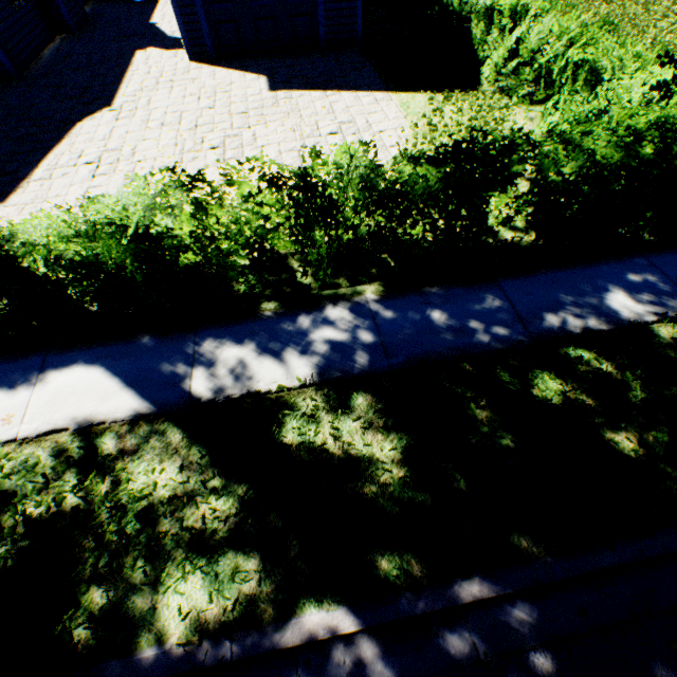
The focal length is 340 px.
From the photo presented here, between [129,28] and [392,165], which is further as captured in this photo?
[129,28]

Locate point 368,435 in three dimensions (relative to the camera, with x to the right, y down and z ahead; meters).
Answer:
(0.30, 0.98, 3.42)

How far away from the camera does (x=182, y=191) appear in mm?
3705

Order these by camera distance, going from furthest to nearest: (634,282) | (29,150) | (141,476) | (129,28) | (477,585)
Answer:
(129,28), (29,150), (634,282), (141,476), (477,585)

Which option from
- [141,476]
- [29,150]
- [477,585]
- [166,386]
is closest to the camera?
[477,585]

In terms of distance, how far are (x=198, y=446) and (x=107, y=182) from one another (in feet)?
19.3

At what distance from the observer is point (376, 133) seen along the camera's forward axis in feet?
23.7

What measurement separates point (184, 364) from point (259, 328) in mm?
963

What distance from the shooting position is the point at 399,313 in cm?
431

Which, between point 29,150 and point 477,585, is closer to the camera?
point 477,585

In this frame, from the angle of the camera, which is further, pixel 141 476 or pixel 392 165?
pixel 392 165

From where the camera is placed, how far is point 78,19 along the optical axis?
12375 millimetres

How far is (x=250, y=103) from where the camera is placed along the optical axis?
8.30m

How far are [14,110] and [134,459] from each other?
10513 millimetres

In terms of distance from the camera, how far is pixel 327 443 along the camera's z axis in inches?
133

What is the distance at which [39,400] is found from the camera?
3758mm

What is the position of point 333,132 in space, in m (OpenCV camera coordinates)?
(-0.10, -4.45, 7.32)

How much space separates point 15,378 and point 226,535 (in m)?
3.20

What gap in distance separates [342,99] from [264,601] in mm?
9704

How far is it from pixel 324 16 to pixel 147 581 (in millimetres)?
13428

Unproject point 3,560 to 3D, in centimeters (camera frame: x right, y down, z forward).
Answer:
(-286, 190, 290)

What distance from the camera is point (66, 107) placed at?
8469 mm

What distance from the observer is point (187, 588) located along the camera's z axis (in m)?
2.75
